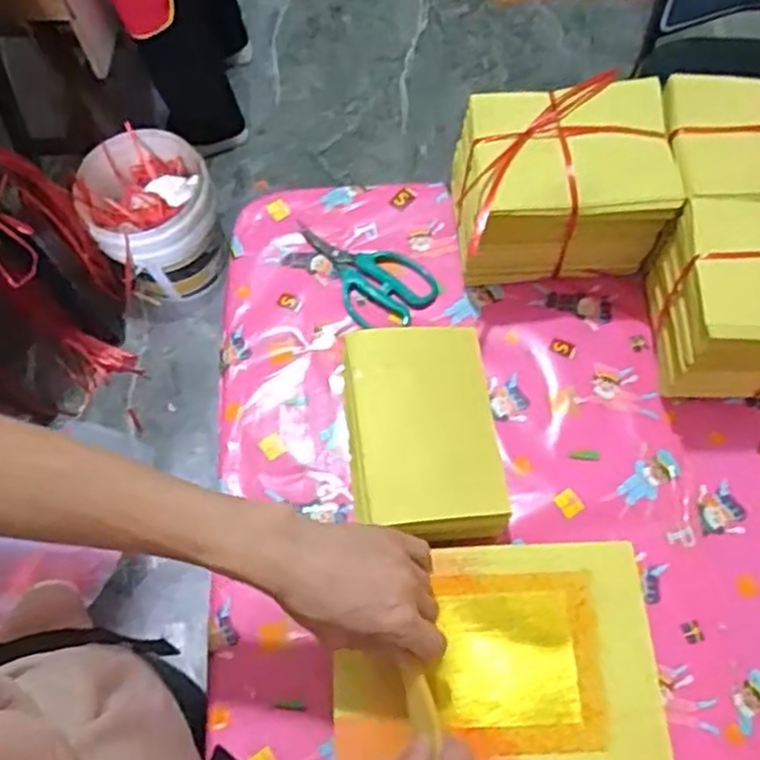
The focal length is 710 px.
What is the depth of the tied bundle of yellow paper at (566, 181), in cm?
62.9
